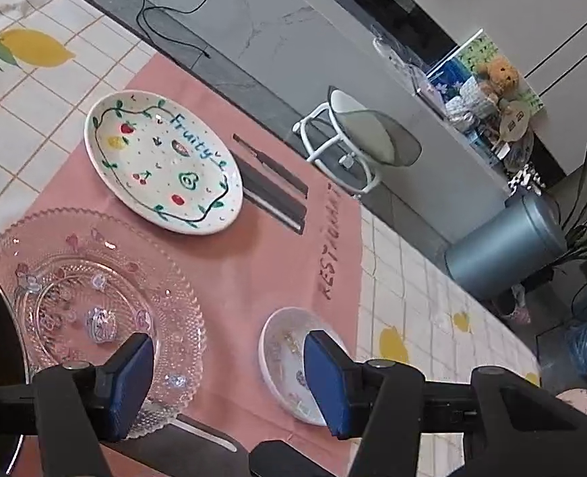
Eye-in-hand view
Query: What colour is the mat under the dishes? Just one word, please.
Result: Pink
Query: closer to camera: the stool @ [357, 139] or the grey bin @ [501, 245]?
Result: stool
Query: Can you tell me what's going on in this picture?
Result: A gripper with dark blue fingers hovers over a table set with a patterned oval plate, a clear glass plate, a small white dish and cutlery on a pink mat.
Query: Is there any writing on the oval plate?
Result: Yes, the oval plate has writing on it.
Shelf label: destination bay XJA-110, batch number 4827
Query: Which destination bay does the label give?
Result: The label gives destination bay XJA-110.
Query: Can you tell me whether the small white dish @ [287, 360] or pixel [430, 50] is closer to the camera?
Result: small white dish @ [287, 360]
